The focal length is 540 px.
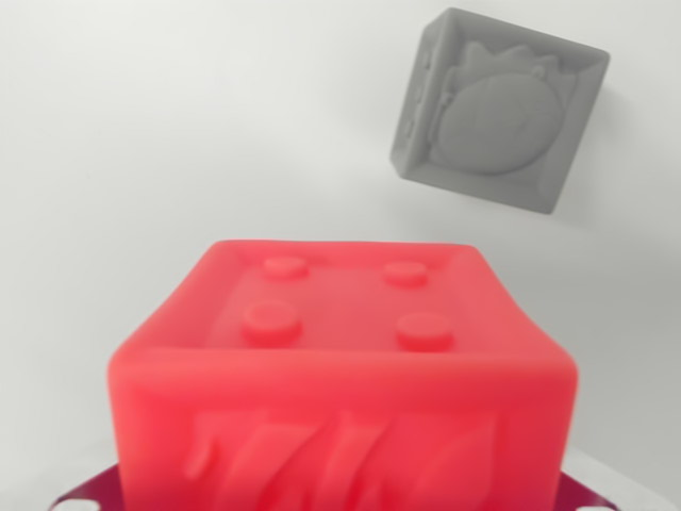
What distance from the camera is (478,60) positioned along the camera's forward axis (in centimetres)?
17.4

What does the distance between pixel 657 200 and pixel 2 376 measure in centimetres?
31.1

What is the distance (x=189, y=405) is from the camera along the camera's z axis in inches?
2.59

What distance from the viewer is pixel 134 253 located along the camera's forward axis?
243 mm

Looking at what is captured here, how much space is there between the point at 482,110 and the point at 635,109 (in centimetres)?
9.0

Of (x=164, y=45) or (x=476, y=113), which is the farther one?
(x=164, y=45)

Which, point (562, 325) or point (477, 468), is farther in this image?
point (562, 325)

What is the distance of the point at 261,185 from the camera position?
0.769 ft

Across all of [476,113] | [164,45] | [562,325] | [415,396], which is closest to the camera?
[415,396]

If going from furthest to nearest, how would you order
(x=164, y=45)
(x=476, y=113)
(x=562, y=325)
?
(x=562, y=325)
(x=164, y=45)
(x=476, y=113)

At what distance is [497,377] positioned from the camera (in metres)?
0.07

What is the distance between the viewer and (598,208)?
0.24m

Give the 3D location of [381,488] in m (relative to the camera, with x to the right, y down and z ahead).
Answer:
(0.004, 0.030, 0.071)

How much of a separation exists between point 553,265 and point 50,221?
8.83 inches

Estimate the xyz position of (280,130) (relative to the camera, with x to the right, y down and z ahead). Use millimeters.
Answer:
(-29, -54, 228)

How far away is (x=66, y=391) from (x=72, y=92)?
0.14 metres

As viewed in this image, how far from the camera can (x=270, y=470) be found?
0.07m

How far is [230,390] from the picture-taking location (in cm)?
6.5

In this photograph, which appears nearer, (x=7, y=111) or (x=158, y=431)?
(x=158, y=431)

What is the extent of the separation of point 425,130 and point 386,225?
67 mm

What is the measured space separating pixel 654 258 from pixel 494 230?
2.88 inches

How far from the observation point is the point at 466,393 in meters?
0.07

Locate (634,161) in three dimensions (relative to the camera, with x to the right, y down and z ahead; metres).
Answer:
(0.121, -0.041, 0.231)
